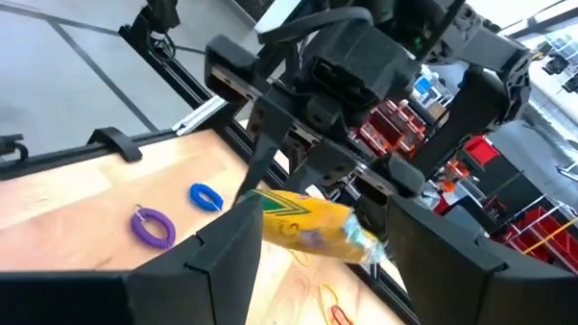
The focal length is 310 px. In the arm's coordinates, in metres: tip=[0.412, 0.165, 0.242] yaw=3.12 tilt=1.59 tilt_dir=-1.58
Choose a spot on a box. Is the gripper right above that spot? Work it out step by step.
Box: pixel (311, 227)
Going straight down, the gripper lands: below the picture
Gap right in the picture ~ 0.012 m
Gap up in the picture ~ 0.022 m
Picture right, in the arm's axes = (cos(yaw), sin(yaw)) = (cos(3.12), sin(3.12)) = (-1.000, 0.022)
Picture up, in the arm's axes = (-sin(yaw), cos(yaw)) = (-0.022, -1.000)
Move = gap right * picture right + gap up * picture up = 0.012 * (-1.000, 0.022) + 0.022 * (-0.022, -1.000) = (-0.012, -0.022) m
Target = tip + move = (0.412, 0.165) + (-0.012, -0.022) = (0.400, 0.143) m
Length of the move = sqrt((-0.012)**2 + (-0.022)**2) = 0.025 m
Lined up (within 0.02 m)? 0.025 >= 0.02, so no
